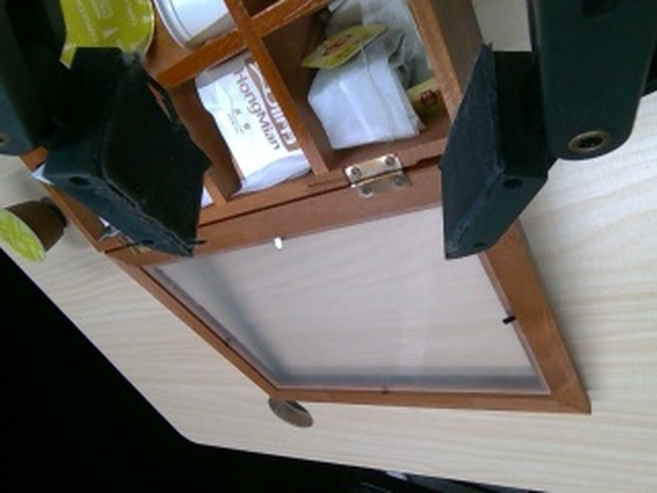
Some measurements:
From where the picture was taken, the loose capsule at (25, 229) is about 37.4 centimeters away.
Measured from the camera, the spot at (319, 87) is 17.1 centimeters away.
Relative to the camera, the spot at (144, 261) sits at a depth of 29.7 centimeters.
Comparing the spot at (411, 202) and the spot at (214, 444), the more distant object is the spot at (214, 444).
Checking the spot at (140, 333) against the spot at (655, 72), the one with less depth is the spot at (655, 72).
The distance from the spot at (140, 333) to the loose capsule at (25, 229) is 15.9 centimeters.
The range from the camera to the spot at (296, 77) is 17.4 centimeters.
